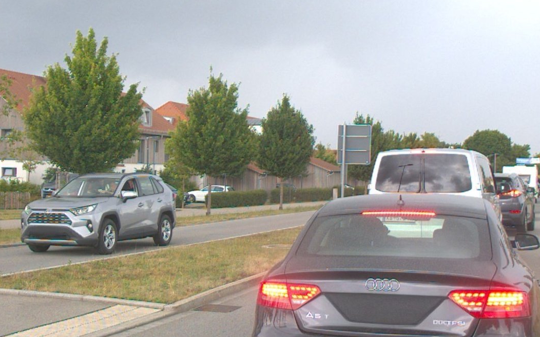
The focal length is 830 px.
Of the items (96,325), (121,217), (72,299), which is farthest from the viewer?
(121,217)

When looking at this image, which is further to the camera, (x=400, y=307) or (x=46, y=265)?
(x=46, y=265)

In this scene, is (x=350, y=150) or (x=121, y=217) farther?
(x=350, y=150)

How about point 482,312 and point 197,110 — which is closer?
point 482,312

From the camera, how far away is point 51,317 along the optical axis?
8.88 meters

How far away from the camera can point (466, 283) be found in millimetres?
4622

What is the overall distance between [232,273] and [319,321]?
25.0 ft

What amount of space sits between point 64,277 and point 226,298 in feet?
8.91

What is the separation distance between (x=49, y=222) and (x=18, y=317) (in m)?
7.94

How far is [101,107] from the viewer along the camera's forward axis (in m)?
29.6

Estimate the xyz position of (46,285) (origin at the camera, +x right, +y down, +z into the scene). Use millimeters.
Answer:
(-2997, 1507, 10925)

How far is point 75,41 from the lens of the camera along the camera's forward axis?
30594 mm

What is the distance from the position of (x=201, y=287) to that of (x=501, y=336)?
694cm

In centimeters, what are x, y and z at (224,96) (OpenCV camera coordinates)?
(-230, -348, 4196)

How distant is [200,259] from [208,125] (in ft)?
86.6

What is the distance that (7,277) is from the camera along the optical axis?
11859 millimetres

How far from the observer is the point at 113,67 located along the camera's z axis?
1216 inches

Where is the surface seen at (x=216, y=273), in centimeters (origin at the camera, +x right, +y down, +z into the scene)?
(-82, 153, 1269)

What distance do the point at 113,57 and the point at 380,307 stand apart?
91.1ft

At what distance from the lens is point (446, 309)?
458cm

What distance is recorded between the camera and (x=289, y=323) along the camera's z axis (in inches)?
189

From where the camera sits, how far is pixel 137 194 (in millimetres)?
17625

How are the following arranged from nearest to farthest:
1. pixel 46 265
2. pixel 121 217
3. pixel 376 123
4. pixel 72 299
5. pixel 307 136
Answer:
1. pixel 72 299
2. pixel 46 265
3. pixel 121 217
4. pixel 307 136
5. pixel 376 123
